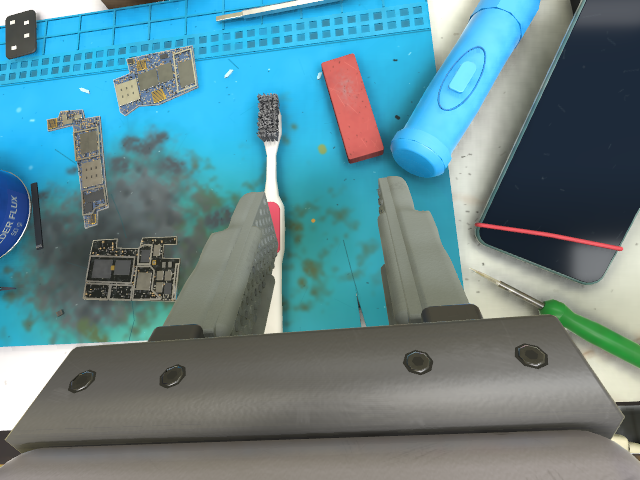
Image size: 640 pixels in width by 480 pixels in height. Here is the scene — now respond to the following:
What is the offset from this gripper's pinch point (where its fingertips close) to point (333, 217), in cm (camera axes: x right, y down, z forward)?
(0.6, -0.3, 7.3)

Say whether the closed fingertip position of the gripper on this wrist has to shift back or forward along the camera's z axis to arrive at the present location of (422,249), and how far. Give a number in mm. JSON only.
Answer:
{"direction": "back", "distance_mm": 54}

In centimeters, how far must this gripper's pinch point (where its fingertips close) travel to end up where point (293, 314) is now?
8.8

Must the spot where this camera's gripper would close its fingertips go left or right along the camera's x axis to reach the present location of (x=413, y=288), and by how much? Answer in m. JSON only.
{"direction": "right", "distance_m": 0.021}

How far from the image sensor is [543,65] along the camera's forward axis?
231 mm

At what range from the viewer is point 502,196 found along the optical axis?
20.4 cm

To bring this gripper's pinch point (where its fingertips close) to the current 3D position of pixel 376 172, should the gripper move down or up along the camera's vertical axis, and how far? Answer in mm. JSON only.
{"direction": "up", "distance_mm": 32}

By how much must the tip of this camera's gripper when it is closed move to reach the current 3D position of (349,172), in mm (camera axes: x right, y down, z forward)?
(17, -32, 77)

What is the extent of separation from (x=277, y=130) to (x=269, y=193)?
4.0cm

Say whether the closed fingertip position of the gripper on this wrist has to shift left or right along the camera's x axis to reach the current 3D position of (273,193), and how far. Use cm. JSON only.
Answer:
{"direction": "left", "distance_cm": 3.1}

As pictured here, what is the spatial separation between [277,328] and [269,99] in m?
0.143

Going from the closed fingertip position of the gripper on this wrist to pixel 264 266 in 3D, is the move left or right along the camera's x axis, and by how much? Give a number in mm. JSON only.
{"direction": "left", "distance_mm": 23}

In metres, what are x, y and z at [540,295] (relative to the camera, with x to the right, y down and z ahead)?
(0.127, 0.032, 0.206)

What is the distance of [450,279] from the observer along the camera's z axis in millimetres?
88

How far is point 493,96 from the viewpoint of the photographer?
9.11 inches

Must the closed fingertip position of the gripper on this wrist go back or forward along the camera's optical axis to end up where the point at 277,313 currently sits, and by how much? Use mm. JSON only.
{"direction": "forward", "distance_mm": 59}

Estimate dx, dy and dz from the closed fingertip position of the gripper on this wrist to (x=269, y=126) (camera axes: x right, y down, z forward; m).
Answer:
(-0.034, -0.060, 0.072)

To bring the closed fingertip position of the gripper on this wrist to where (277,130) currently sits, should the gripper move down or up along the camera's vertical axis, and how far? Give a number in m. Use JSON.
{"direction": "up", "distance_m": 0.058}

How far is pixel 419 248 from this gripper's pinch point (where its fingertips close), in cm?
6.1
